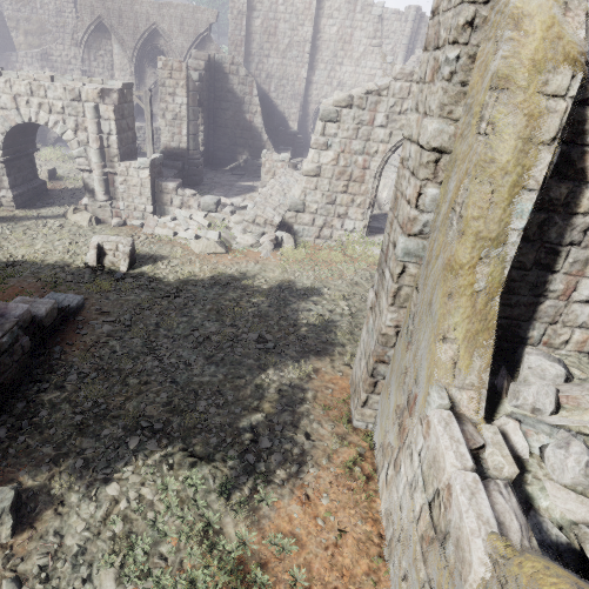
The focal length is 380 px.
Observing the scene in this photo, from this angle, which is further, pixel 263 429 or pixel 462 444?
pixel 263 429

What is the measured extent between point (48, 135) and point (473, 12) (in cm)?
2806

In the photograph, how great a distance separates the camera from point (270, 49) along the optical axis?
28846 millimetres

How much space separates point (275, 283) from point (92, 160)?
29.2 ft

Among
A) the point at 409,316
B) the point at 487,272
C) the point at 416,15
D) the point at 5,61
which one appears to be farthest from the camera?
the point at 416,15

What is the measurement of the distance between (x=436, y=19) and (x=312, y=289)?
7.37 meters

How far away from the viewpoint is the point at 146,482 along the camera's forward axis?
5402mm

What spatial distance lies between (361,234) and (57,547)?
41.8 feet

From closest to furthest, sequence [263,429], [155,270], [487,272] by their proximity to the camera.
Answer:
[487,272] < [263,429] < [155,270]

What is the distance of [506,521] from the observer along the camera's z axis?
3122mm

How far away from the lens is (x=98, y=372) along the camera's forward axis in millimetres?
7274

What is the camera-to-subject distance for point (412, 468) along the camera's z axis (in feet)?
14.9

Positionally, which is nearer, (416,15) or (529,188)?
(529,188)

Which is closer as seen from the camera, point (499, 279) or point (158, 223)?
point (499, 279)

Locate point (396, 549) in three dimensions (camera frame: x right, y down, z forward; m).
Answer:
(1.22, 3.09, 4.67)

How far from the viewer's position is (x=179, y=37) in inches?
1116

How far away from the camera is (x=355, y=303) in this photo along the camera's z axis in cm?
1100

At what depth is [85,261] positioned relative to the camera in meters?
11.4

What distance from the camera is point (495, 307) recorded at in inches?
172

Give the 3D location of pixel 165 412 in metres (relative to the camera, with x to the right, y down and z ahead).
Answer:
(-2.32, 2.09, 6.59)

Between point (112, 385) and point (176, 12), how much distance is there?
103 ft

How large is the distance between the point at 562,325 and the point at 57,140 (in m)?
30.3

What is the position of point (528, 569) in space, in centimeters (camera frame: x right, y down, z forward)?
(138, 163, 234)
